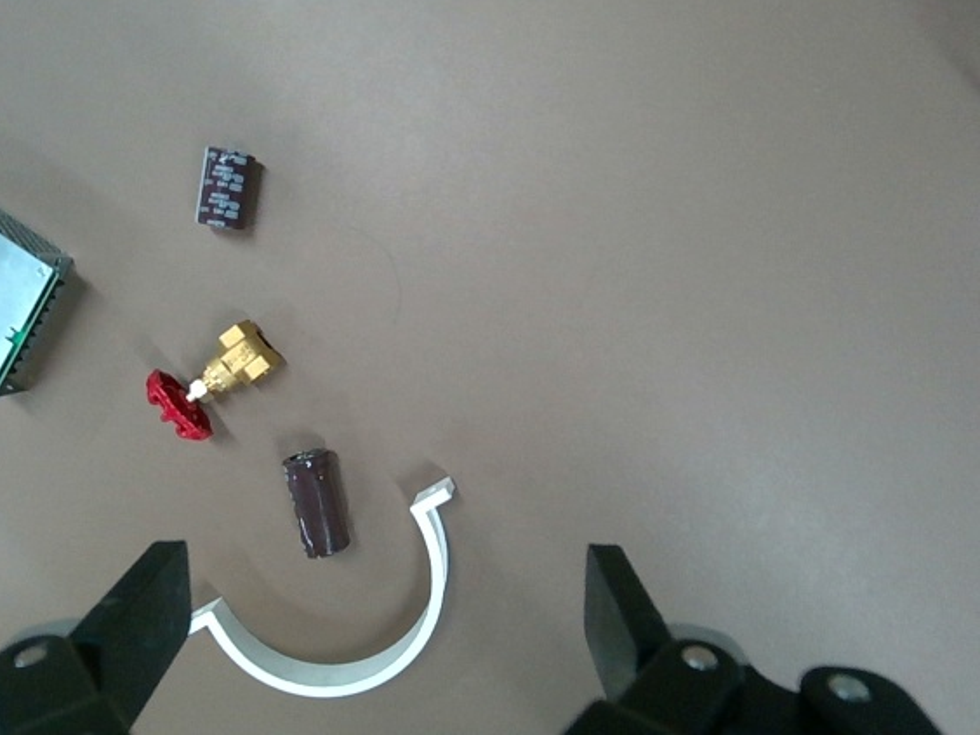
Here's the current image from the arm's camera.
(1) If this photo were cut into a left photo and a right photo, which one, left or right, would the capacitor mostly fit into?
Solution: left
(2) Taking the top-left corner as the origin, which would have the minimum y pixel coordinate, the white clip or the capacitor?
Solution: the capacitor
